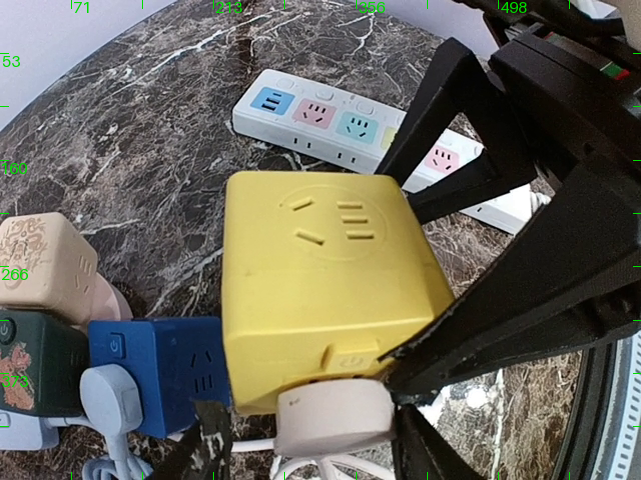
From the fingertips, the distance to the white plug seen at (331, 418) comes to 2 cm.
